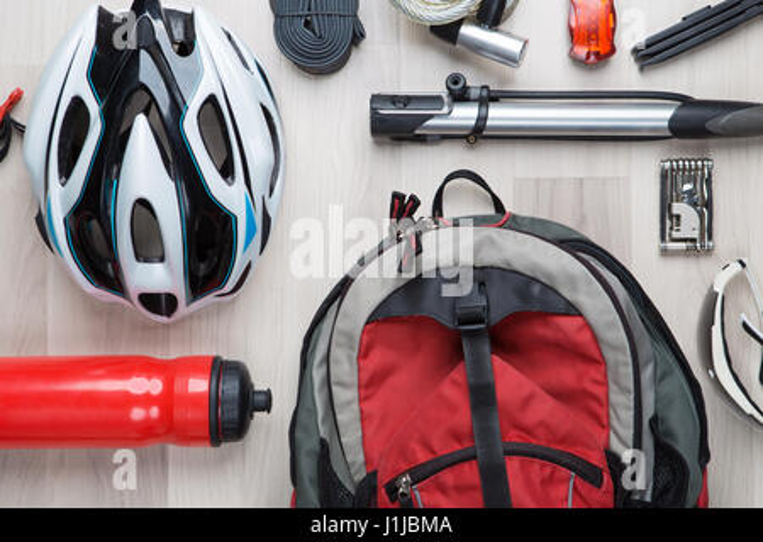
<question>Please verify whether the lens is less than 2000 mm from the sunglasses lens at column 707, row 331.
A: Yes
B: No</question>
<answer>A: Yes</answer>
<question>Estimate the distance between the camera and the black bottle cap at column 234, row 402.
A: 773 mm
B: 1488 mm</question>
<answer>A: 773 mm</answer>
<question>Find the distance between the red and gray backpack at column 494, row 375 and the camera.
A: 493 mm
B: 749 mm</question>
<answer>B: 749 mm</answer>
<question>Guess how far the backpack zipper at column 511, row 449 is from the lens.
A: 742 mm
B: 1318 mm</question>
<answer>A: 742 mm</answer>
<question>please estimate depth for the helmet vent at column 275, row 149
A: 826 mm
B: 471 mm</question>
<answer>A: 826 mm</answer>
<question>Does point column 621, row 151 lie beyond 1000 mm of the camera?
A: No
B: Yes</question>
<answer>A: No</answer>
